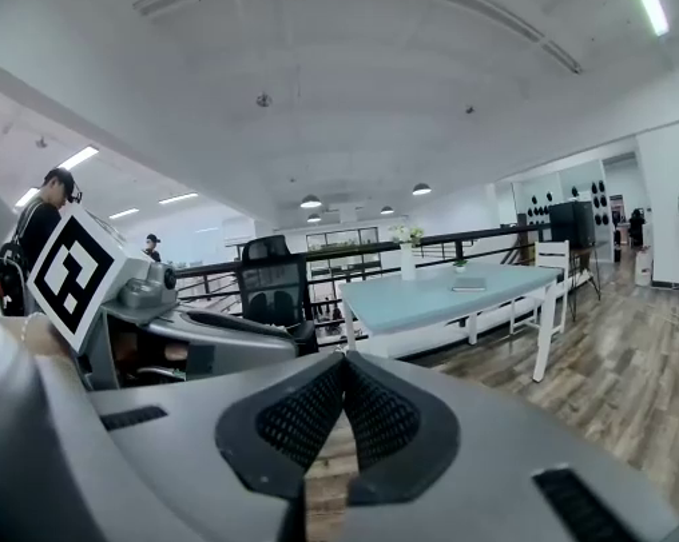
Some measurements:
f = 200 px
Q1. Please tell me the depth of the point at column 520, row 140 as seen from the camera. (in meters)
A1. approximately 2.684 meters

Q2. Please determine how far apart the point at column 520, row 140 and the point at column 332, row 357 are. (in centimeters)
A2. approximately 515.7 centimeters

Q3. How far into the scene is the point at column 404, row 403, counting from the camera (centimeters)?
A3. approximately 6.5 centimeters

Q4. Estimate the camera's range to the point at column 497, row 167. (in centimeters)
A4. approximately 346.3 centimeters

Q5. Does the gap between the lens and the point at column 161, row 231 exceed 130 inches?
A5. yes

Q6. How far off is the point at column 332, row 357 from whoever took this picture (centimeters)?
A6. approximately 10.5 centimeters

